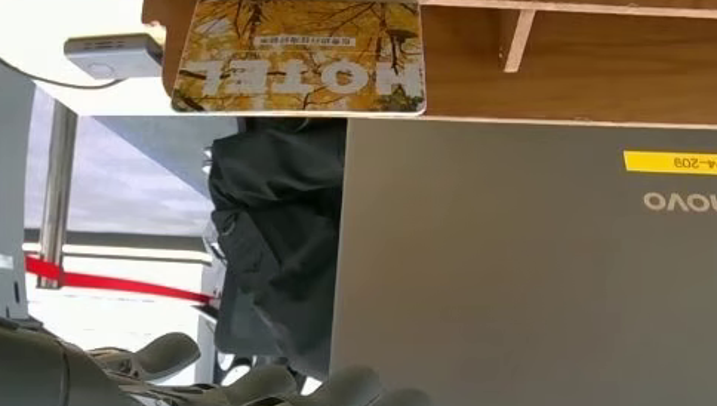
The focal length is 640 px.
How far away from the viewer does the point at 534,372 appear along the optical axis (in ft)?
1.029

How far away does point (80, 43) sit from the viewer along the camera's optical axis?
19.11 inches

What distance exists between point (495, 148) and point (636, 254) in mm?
92

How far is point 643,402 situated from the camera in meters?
0.308

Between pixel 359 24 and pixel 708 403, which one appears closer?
pixel 359 24

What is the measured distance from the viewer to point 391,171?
37.2 cm

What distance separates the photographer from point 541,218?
355 mm

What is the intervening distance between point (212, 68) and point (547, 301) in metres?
0.237

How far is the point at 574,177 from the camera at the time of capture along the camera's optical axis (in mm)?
369

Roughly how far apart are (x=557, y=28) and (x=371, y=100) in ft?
0.274

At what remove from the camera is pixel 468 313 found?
327 millimetres

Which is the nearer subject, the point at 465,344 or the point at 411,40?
the point at 411,40

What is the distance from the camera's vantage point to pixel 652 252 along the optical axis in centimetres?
34.6

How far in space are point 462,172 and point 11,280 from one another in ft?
3.897

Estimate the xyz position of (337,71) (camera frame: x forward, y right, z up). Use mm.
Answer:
(148, -5, 30)

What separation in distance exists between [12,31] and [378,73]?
1.438 ft

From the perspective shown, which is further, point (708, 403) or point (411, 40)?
point (708, 403)

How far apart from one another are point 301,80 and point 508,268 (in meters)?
0.222

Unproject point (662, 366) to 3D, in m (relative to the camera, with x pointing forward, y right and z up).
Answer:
(0.317, 0.141, -0.077)

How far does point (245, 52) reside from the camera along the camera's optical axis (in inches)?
5.96

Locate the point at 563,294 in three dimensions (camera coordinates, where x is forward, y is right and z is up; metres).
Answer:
(0.334, 0.101, -0.046)
